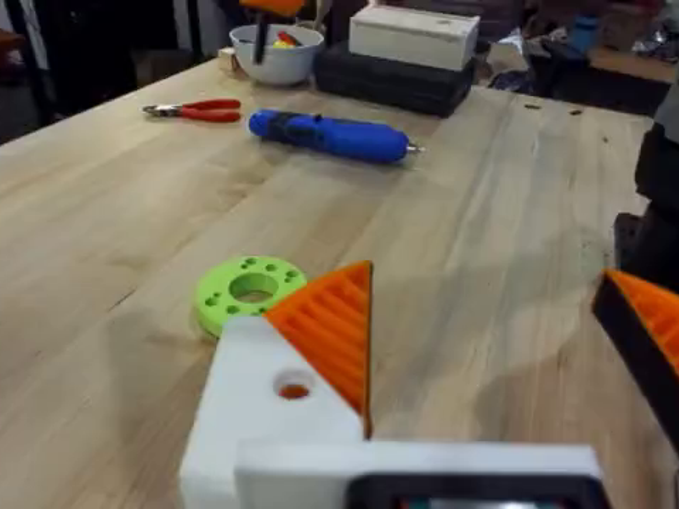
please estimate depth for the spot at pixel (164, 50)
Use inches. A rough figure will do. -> Approx. 91 inches
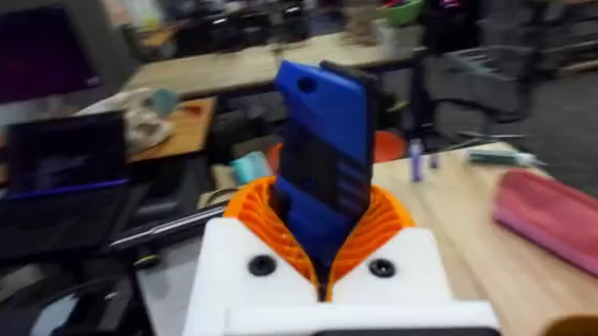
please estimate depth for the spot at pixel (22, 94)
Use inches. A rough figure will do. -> Approx. 63 inches
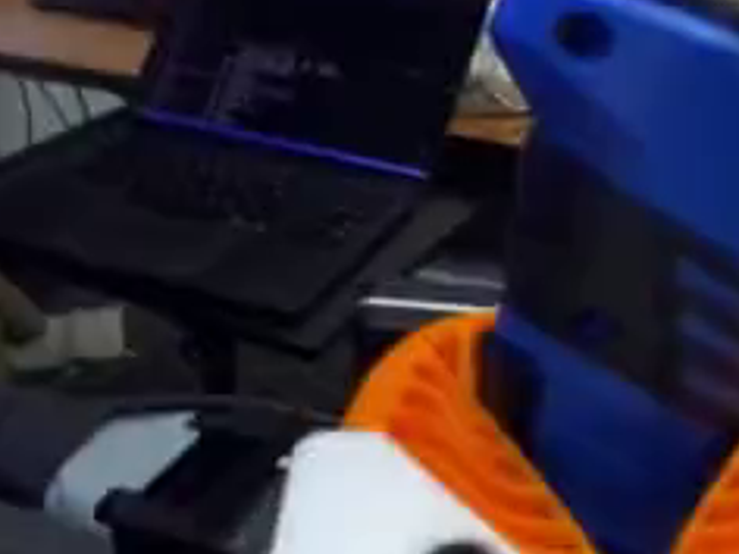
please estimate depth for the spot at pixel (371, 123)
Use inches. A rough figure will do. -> Approx. 40 inches
